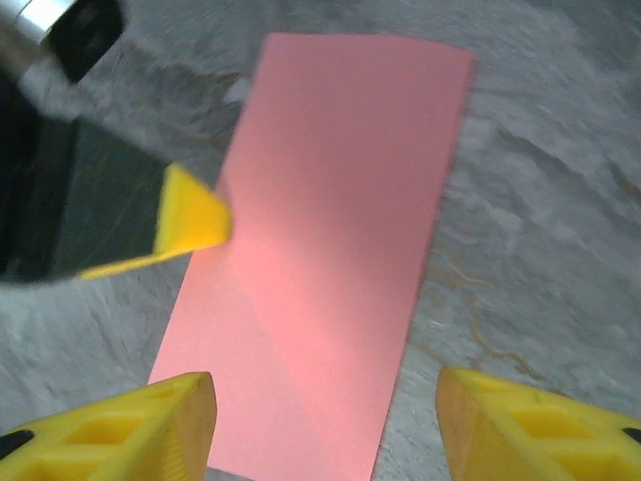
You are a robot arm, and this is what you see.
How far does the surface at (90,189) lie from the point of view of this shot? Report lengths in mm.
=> 137 mm.
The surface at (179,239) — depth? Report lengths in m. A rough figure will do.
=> Maybe 0.15 m.
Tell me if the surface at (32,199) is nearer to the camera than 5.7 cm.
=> no
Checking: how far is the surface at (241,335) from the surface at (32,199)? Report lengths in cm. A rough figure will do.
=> I'd say 10 cm.
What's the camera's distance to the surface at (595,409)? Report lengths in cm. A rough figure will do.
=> Depth: 7 cm.
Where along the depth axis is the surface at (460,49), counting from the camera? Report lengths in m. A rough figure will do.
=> I'd say 0.17 m.
